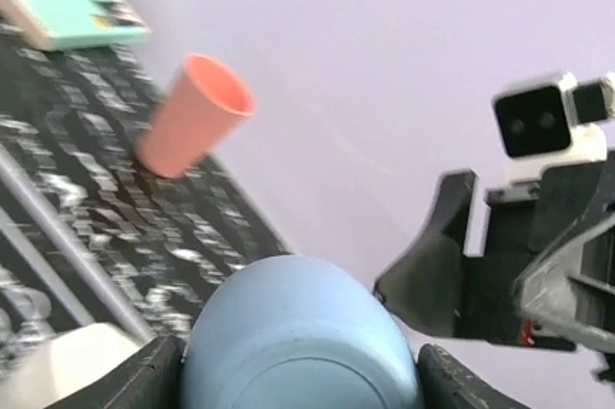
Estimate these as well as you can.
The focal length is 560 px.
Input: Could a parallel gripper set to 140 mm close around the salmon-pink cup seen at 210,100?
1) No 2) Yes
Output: 2
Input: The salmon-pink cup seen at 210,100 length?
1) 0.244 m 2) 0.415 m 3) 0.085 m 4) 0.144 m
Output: 4
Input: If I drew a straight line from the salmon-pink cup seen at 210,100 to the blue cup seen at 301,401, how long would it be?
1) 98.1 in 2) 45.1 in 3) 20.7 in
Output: 3
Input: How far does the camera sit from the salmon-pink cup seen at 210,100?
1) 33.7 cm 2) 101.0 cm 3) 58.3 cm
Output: 3
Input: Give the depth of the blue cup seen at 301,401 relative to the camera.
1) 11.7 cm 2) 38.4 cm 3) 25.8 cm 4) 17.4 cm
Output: 1
